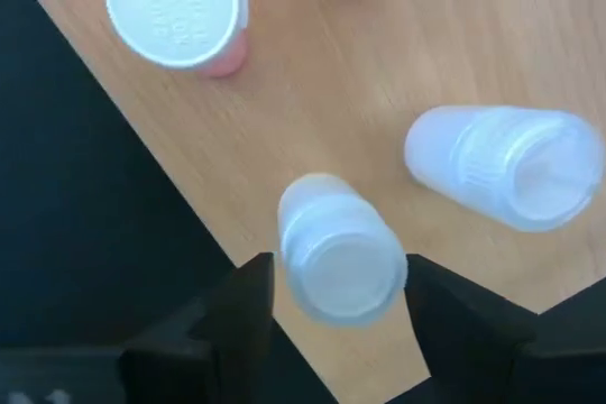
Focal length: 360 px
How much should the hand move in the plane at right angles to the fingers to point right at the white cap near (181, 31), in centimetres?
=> 3.7 cm left / 6.4 cm up.
